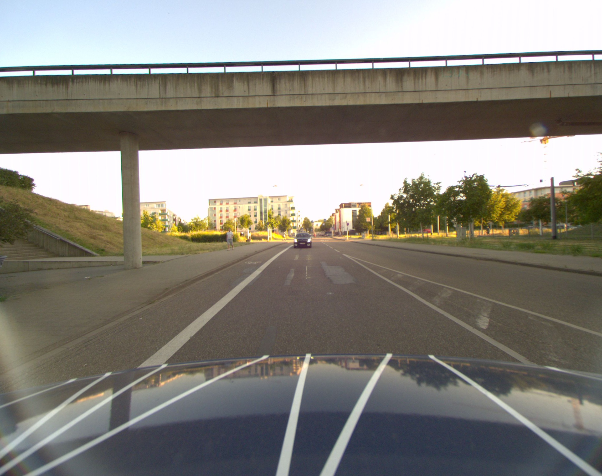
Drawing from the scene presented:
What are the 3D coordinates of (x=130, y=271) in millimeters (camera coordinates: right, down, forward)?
(-6774, 1330, 9847)

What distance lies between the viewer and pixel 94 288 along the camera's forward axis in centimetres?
720

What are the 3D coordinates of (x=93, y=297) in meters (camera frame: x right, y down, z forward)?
(-5.17, 1.47, 6.21)

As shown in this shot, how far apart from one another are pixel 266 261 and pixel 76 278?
7.65 m

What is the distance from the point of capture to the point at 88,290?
7.05 metres

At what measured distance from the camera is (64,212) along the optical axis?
2026cm

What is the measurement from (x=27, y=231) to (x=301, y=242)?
16.5m

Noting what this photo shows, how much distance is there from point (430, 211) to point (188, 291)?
85.4 ft

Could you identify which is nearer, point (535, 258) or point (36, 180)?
point (535, 258)

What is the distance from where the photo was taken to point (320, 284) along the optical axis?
7374 mm

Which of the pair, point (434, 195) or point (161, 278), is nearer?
point (161, 278)

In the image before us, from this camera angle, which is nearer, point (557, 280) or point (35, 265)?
point (557, 280)

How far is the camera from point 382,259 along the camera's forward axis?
13128mm

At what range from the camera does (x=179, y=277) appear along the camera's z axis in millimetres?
8494

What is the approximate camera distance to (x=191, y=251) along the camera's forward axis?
17653mm

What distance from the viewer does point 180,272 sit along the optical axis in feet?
31.1

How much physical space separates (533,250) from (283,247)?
18802 mm

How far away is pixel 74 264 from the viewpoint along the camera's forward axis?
38.3 ft

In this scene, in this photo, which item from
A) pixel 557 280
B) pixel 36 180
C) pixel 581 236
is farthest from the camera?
pixel 581 236

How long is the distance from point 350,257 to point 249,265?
19.9ft

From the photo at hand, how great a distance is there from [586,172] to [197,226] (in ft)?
245

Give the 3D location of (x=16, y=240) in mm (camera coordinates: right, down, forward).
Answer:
(-10482, 76, 9234)

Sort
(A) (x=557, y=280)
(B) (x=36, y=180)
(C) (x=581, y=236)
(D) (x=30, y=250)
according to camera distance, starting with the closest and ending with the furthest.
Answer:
(A) (x=557, y=280) → (D) (x=30, y=250) → (B) (x=36, y=180) → (C) (x=581, y=236)
